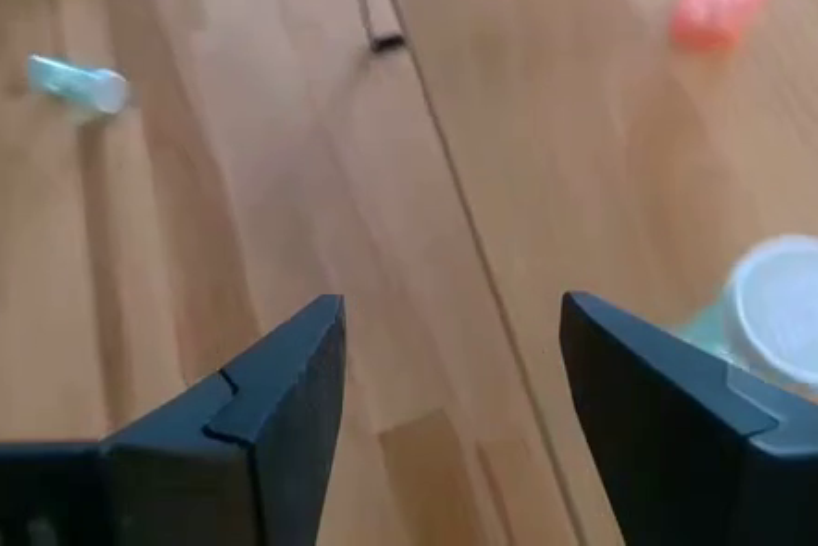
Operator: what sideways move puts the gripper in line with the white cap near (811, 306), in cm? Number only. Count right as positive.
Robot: +8.3
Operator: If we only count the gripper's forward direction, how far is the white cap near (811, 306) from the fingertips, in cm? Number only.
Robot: 2.5
